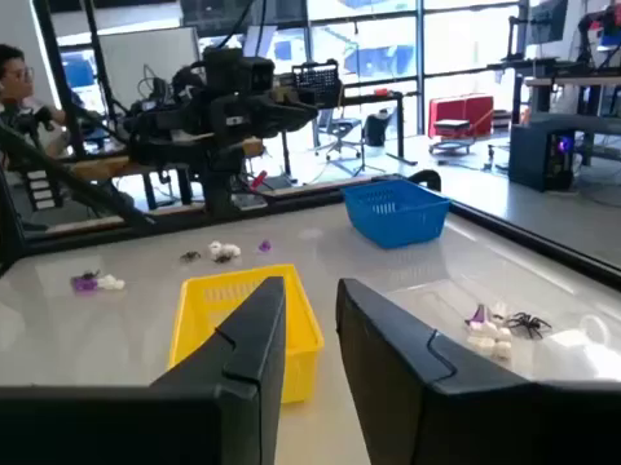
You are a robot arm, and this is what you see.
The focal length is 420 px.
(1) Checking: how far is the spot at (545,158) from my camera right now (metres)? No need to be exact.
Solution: 3.2
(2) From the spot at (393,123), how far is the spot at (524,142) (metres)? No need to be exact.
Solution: 1.2
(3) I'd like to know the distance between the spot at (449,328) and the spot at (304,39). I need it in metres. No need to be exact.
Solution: 4.1
